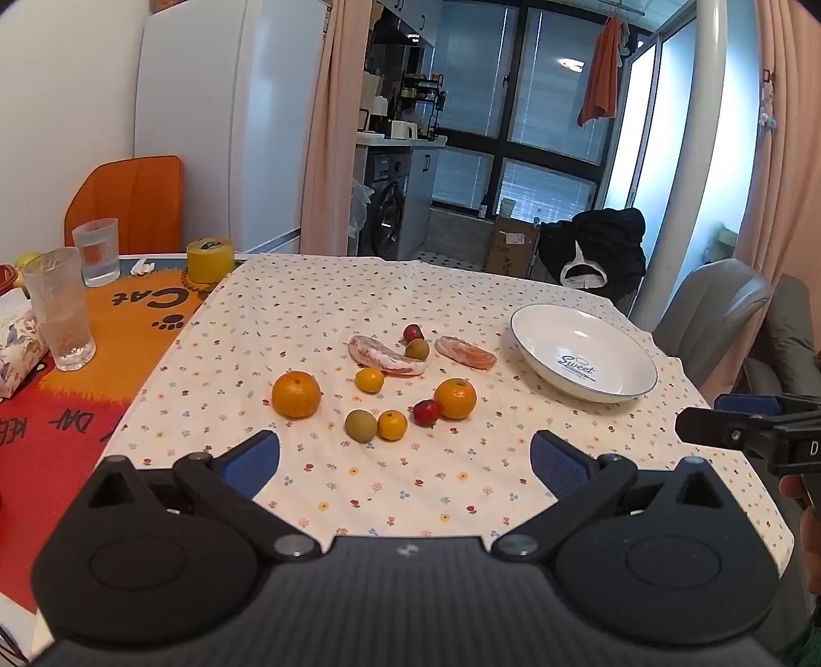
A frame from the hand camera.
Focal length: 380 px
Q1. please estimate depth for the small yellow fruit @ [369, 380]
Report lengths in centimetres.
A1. Looks like 36.5 centimetres.

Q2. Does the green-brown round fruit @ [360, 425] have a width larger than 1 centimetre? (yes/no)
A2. yes

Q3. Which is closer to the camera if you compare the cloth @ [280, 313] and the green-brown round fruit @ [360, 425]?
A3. The nearer one is the green-brown round fruit.

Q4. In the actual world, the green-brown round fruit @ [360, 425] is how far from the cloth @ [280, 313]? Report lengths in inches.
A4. That's roughly 9.2 inches.

